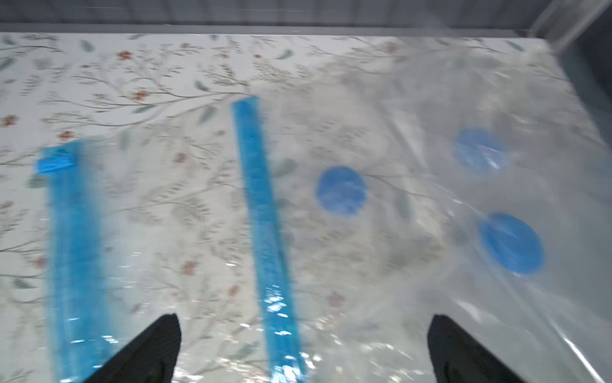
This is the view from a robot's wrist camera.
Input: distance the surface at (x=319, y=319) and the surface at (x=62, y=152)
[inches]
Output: 12.9 in.
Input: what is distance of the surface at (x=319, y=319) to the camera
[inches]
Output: 9.1 in.
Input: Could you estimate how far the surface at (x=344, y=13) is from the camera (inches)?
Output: 14.5 in.
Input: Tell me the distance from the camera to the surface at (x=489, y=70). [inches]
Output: 14.6 in.
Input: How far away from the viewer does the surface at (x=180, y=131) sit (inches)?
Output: 12.1 in.
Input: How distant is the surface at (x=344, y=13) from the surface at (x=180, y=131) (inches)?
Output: 10.9 in.
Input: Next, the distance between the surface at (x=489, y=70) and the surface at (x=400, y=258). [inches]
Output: 12.3 in.
